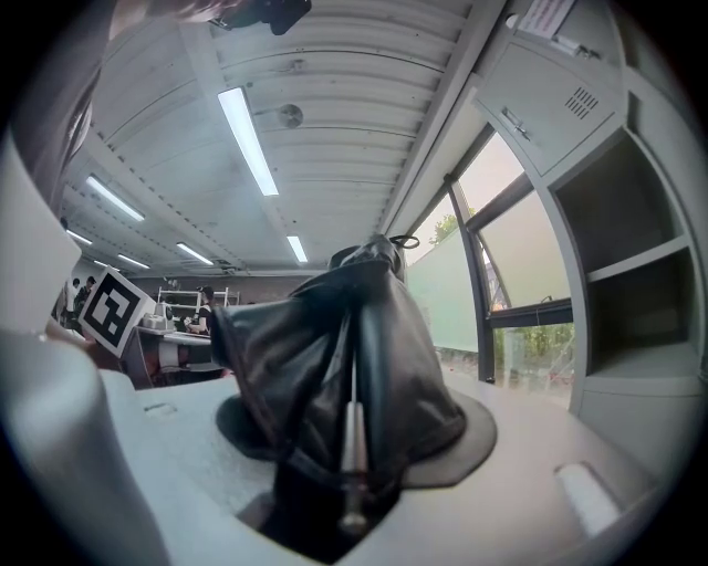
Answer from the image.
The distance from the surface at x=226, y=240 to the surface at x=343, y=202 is 283 cm.
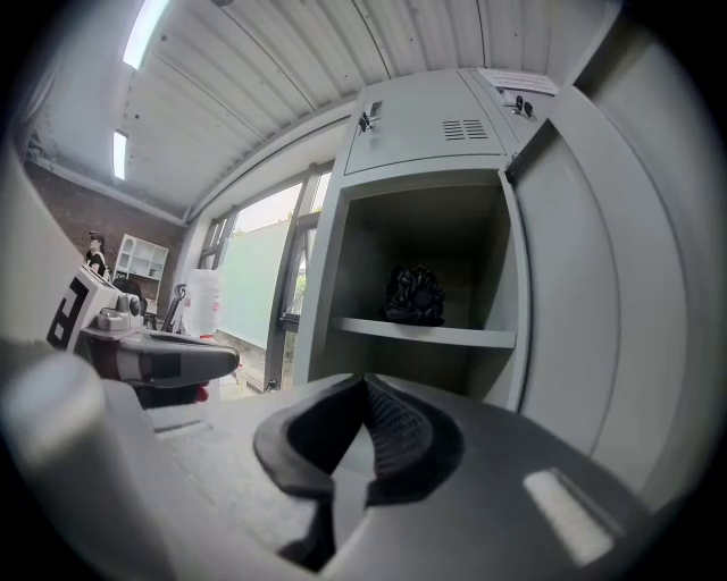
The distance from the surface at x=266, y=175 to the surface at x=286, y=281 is 141 cm.
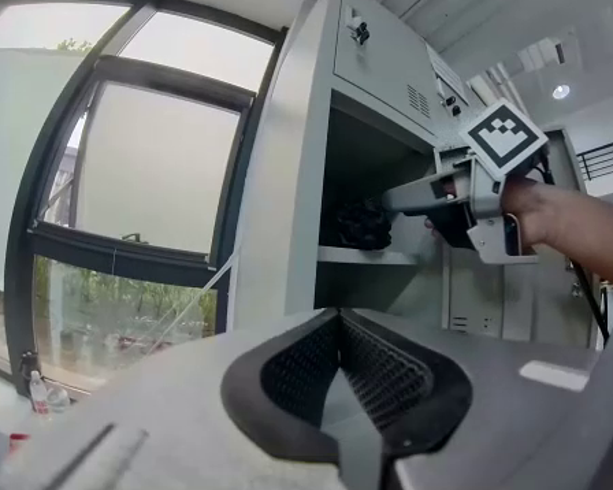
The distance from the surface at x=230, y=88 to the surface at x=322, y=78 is 91 cm.
